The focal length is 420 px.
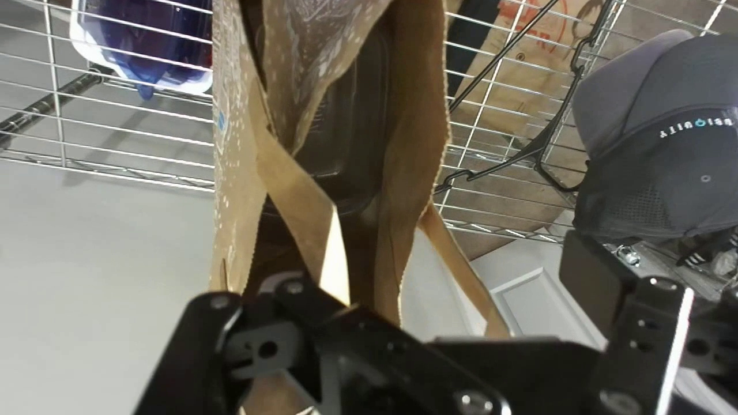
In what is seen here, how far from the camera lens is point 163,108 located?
40.15 inches

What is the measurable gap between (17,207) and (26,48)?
0.619 metres

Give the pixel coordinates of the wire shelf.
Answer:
(64, 164)

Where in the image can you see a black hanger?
[539,146]

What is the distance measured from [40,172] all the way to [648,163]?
34.09 inches

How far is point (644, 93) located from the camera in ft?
1.624

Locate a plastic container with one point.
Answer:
(346, 127)

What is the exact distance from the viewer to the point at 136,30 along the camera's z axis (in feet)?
1.895

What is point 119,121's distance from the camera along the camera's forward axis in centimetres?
89.4

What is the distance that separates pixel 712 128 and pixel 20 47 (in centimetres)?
131.6

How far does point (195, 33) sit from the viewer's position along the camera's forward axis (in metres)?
0.575

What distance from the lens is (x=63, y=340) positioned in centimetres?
47.6

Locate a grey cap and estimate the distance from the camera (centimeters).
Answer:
[674, 168], 46.8 centimeters

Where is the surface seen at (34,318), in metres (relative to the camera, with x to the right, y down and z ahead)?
(-0.383, 0.125, 0.482)

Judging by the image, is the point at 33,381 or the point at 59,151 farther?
the point at 59,151

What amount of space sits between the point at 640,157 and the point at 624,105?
6.7 centimetres

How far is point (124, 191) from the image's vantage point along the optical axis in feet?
2.365

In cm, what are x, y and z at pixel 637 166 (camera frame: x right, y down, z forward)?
(31.3, -4.9, 49.9)

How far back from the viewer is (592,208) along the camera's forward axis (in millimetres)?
543

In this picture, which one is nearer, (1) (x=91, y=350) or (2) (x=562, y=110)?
(1) (x=91, y=350)

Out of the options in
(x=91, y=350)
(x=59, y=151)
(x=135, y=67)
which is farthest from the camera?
(x=59, y=151)
